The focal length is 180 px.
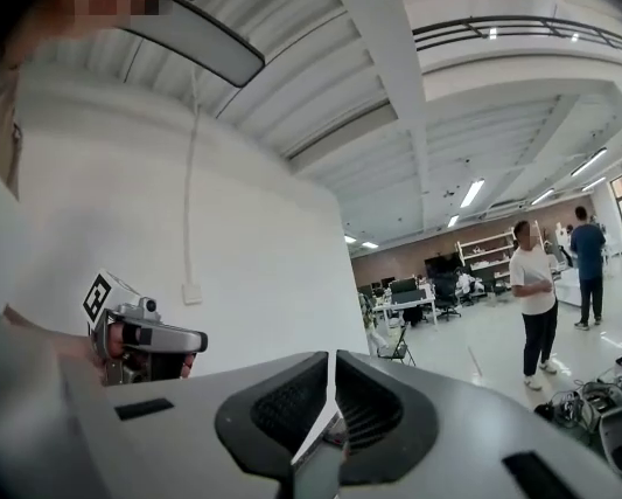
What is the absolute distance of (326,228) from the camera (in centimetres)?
208.9

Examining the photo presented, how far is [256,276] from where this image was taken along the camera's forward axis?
1.110 metres

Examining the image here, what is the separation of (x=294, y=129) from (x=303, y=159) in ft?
1.059

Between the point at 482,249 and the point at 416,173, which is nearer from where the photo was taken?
the point at 416,173

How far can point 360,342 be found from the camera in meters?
1.959

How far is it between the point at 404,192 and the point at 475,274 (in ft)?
12.972

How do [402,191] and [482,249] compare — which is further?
[482,249]

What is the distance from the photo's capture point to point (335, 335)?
5.219ft

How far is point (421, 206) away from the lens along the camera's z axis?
3.449 metres

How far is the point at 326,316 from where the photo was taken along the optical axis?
1580 millimetres

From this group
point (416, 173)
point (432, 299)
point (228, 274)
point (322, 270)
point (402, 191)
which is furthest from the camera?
point (432, 299)

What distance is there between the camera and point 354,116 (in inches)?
53.45

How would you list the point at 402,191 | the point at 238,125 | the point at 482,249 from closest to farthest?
the point at 238,125 → the point at 402,191 → the point at 482,249

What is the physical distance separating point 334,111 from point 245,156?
0.821 m

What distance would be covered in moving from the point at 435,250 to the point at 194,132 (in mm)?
5443

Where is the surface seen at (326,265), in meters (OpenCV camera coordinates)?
(0.158, 0.172, 1.843)

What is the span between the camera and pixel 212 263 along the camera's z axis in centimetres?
90.8

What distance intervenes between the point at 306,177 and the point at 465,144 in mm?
2137

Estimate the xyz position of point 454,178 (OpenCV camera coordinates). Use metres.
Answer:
(2.470, -1.324, 2.417)

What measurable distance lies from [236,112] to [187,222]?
3.173 feet

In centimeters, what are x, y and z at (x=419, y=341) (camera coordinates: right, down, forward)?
(221.1, 188.9, 290.9)

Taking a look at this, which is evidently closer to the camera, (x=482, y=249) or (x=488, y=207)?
(x=488, y=207)

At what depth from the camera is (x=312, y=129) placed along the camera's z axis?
57.71 inches
